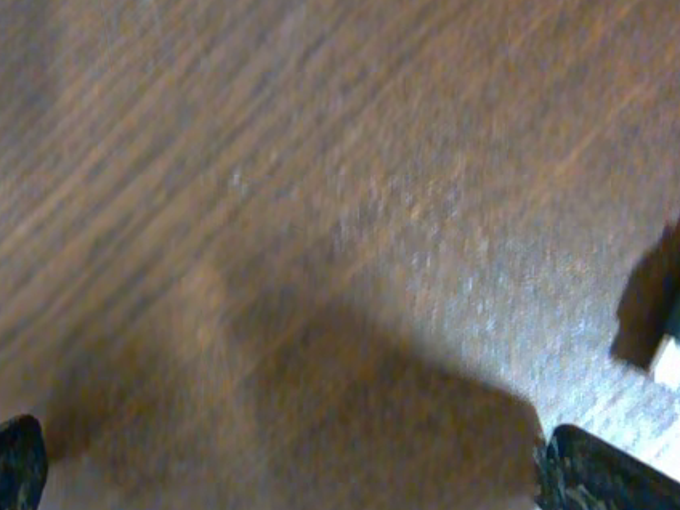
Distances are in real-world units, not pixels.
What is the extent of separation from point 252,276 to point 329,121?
0.113 ft

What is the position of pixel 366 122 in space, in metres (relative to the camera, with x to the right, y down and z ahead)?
(0.005, -0.026, 0.104)

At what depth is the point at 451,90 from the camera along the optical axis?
105 mm

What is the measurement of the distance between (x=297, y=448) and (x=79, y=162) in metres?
0.071

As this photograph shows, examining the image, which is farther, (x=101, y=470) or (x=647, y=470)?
(x=101, y=470)

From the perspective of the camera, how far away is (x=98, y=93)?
4.01 inches

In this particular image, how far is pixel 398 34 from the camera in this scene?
0.346ft

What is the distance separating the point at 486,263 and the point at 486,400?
2.6cm

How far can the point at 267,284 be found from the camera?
0.333 feet

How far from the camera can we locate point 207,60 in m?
0.103

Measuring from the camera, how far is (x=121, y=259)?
0.100 meters

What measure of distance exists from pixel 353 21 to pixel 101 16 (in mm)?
52

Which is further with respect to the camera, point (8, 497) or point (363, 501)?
point (363, 501)

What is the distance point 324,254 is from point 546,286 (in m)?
0.043

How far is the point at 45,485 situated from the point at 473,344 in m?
0.088

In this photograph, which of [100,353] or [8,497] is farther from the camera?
[100,353]

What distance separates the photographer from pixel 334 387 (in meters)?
0.101

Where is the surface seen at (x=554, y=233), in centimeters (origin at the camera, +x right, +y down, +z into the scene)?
(4.1, -0.4, 10.5)

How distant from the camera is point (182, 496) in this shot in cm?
9.8

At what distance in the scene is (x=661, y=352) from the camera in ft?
0.331

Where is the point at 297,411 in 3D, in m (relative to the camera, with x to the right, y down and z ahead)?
(-0.008, 0.030, 0.100)
